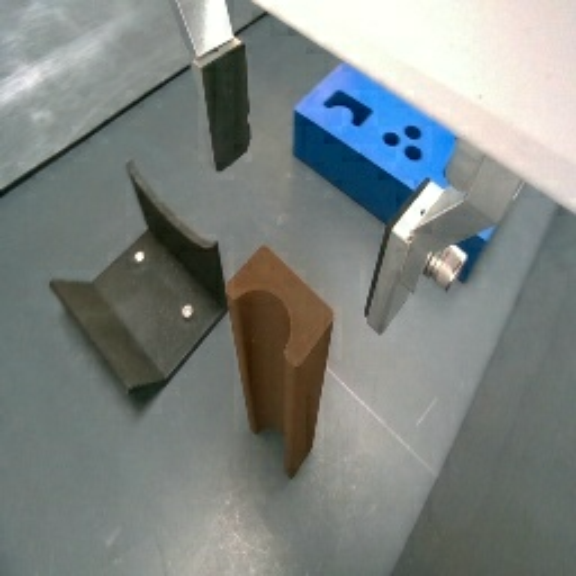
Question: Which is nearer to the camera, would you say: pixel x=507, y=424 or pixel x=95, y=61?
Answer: That would be pixel x=507, y=424.

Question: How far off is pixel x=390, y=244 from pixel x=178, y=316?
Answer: roughly 25.3 centimeters

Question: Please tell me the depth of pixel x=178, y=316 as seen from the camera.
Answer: I'd say 33.3 centimeters.

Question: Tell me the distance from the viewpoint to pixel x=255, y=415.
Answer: 26.6 centimeters or so.

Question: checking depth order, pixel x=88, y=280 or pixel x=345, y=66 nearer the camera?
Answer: Pixel x=88, y=280 is closer to the camera.

